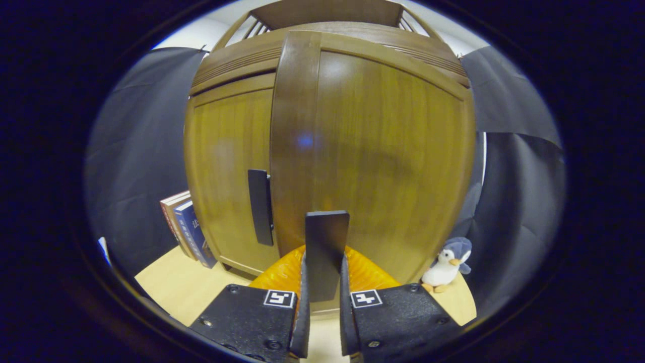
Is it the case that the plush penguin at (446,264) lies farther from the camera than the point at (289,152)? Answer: yes
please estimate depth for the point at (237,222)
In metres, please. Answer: 0.293 m
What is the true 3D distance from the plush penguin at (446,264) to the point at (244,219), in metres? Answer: 0.528 m
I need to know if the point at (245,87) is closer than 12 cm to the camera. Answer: no
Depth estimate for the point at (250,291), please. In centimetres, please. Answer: 6.5 cm
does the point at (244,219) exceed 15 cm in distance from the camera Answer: yes
